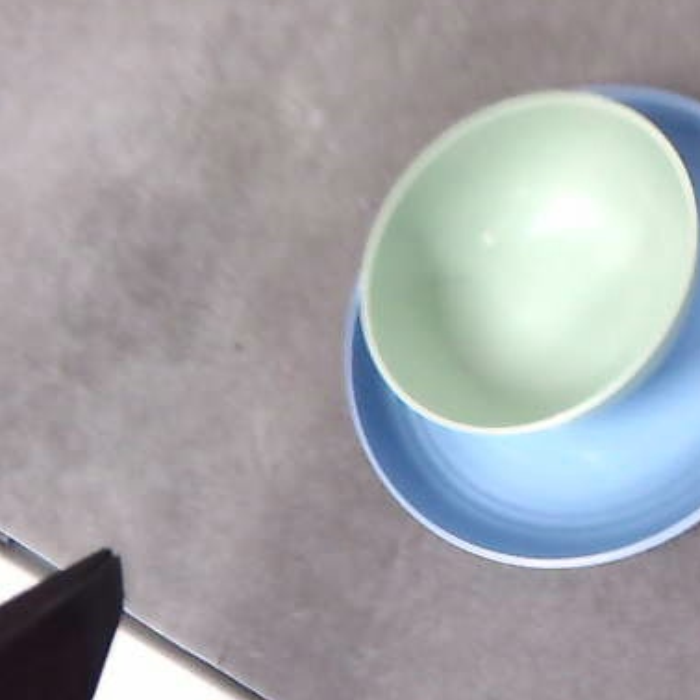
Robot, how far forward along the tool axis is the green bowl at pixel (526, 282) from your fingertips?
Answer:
It's 0.257 m.
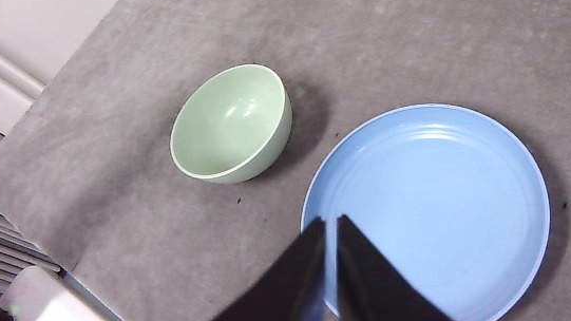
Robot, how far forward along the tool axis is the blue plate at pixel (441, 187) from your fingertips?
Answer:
It's 0.253 m.
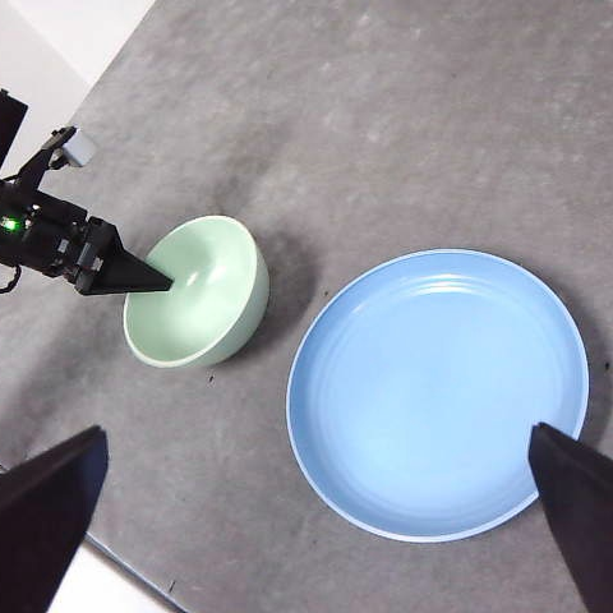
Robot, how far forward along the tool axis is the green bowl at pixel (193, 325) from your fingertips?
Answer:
It's 0.364 m.
